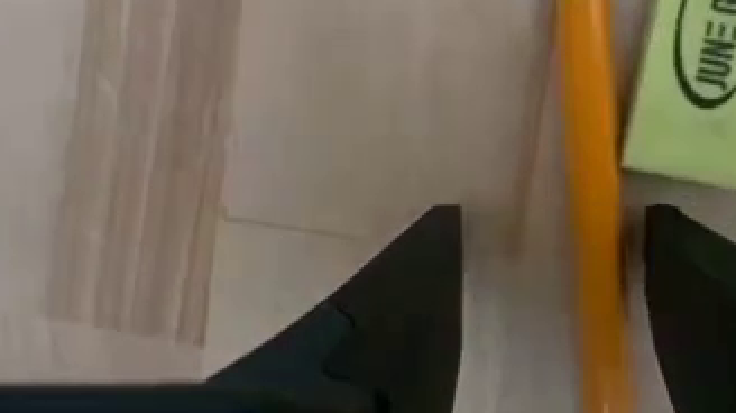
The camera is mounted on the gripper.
For someone behind the camera facing the same way, is the yellow eraser on their right-hand side?

Yes

With the camera turning leftward, would whatever is at the centre of the current view leave the shot earlier or later than the yellow eraser?

Later

